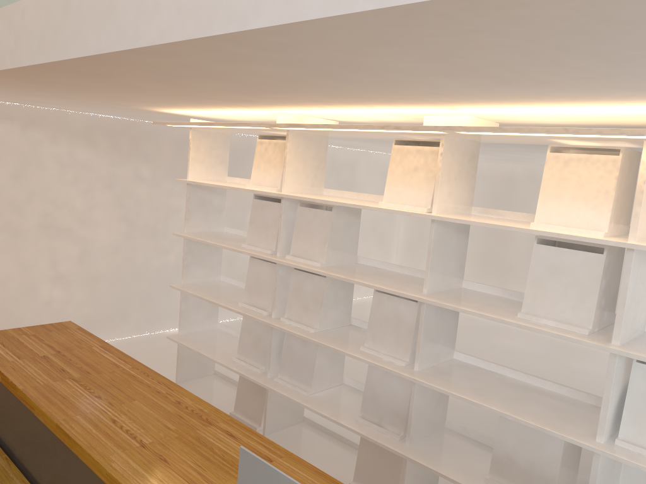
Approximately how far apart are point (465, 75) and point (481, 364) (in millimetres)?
1479

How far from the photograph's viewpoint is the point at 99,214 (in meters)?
4.42

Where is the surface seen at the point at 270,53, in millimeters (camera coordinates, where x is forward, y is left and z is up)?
(1303, 121, 440)

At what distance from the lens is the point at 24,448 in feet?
7.25

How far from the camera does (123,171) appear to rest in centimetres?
450

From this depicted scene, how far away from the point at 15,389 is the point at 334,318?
143 cm

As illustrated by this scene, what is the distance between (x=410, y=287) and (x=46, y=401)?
4.93 feet

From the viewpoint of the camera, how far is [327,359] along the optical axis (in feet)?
9.37

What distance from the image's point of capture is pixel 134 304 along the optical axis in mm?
4756

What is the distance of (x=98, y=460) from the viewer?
174 centimetres

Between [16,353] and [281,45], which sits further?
[16,353]

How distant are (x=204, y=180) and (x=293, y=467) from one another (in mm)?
2130

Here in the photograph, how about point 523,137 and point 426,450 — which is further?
point 426,450

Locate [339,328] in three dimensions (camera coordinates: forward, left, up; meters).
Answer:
(2.84, -0.08, -0.44)

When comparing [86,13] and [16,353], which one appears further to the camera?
[16,353]

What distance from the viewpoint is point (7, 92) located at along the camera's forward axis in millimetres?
3052

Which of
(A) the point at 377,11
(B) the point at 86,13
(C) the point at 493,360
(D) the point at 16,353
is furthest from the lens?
(C) the point at 493,360

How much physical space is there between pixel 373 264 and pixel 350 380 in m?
0.64

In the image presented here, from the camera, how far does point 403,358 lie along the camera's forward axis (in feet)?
7.89

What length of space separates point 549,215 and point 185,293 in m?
2.34

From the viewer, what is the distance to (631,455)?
174 centimetres

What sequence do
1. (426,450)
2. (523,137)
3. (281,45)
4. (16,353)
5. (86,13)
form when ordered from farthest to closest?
(16,353) → (426,450) → (523,137) → (86,13) → (281,45)

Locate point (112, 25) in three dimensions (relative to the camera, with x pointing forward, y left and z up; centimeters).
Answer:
(147, 55, 57)
